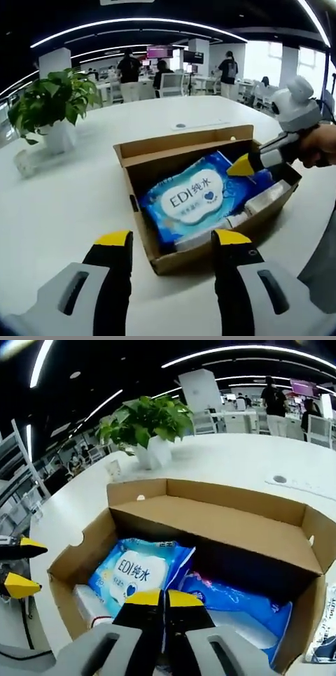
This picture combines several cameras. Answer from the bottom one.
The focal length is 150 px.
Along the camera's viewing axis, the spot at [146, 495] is 11.8 in out.
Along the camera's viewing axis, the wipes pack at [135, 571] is 6.2 in out.
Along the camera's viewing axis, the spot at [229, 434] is 31.2 in out.
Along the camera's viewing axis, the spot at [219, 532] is 5.5 in out.
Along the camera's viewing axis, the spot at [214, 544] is 4.9 in out.
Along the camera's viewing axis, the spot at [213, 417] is 103.4 in out.
